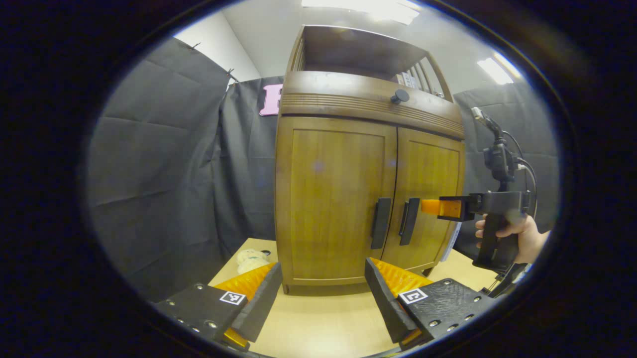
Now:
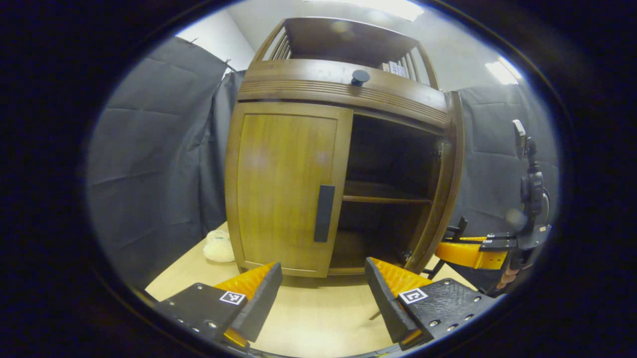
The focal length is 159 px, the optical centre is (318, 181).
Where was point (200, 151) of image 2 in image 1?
[212, 168]
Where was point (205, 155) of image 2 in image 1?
[217, 171]
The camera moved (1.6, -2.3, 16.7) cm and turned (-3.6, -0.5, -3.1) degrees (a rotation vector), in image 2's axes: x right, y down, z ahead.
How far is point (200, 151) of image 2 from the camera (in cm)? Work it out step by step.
In image 1: (212, 168)
Lens distortion: too large to triangulate
Estimated depth ≈ 87.5 cm
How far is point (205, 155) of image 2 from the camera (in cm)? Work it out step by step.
In image 1: (217, 171)
Lens distortion: too large to triangulate
Estimated depth ≈ 88.6 cm
